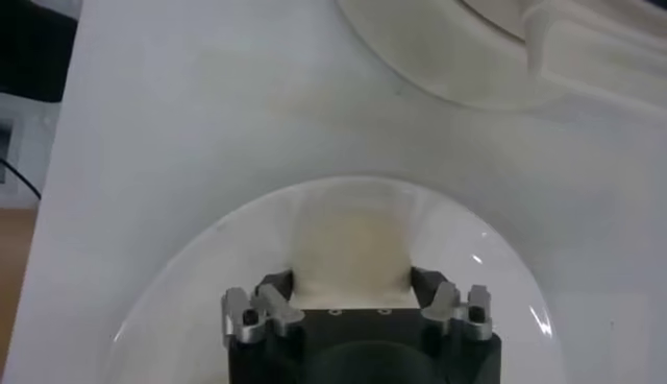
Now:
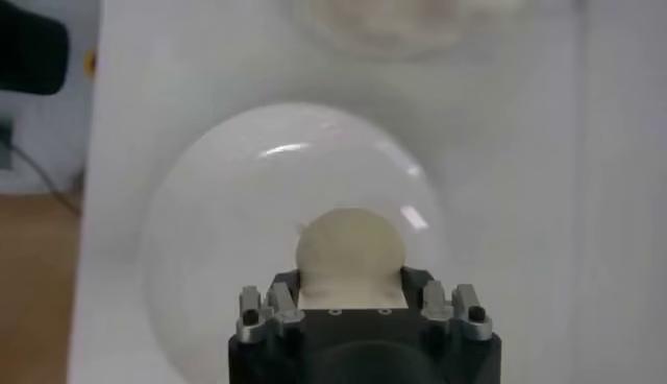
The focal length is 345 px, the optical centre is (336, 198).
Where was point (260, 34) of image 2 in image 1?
[314, 63]
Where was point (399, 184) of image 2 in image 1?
[504, 303]
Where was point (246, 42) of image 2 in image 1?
[293, 73]
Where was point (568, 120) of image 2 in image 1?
out of view
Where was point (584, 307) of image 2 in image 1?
out of view
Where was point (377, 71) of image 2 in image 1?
[479, 126]
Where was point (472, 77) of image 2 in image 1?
[609, 141]
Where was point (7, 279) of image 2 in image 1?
out of view
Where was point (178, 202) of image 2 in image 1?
[165, 326]
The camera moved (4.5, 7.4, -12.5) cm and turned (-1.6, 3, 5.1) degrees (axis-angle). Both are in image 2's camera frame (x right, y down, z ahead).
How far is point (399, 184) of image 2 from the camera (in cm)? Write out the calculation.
Match in image 1: (504, 303)
Lens distortion: small
Corrected for the turn = (504, 303) rotated by (1.6, -3, -5.1) degrees = (489, 276)
Parallax in y = 276 − 184 = 92 px
Pixels from centre = 276 − 198 = 78 px
Depth = (focal length × move down − pixels from centre × move ahead) / parallax = (345 × 7.4 − 78 × (-12.5)) / 92 = (2553 − (-975)) / 92 = 3528 / 92 = 38.3 cm
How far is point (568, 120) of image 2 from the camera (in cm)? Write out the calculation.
Match in image 1: out of view, so can't triangulate
Estimated depth ≈ 46.8 cm
